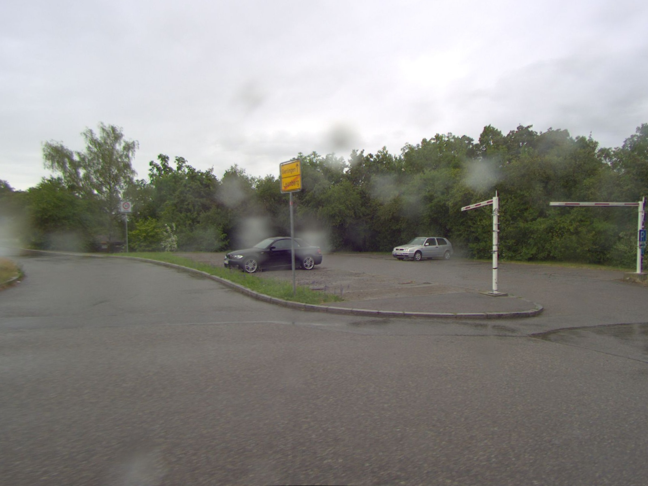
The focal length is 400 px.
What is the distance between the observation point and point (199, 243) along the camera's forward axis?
115ft

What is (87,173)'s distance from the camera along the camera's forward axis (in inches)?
1777

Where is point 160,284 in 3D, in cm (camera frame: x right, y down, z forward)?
(-422, 104, 1019)

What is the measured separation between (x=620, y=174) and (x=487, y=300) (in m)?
18.4

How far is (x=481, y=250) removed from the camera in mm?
25790

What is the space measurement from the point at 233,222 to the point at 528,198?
23.7 m

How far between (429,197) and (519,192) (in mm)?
5842

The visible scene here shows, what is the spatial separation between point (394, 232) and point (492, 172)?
28.2 feet

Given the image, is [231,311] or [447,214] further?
[447,214]

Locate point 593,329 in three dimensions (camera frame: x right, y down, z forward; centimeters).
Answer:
(472, 145, 708)

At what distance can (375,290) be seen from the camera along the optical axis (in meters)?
10.5

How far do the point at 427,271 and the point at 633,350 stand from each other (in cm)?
710

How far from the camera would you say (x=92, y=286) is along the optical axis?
9.61 meters

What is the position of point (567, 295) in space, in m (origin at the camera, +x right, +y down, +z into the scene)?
(6.26, 1.28, 10.40)

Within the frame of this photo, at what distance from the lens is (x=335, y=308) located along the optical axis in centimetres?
793

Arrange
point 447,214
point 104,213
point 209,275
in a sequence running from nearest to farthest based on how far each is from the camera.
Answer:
1. point 209,275
2. point 447,214
3. point 104,213

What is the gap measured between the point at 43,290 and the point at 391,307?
7763mm

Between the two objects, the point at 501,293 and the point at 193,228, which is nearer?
the point at 501,293

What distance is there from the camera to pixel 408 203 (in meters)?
29.0

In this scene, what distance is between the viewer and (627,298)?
407 inches

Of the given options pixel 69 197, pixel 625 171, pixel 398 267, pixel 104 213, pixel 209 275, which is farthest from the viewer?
pixel 104 213

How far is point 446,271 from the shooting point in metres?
15.2
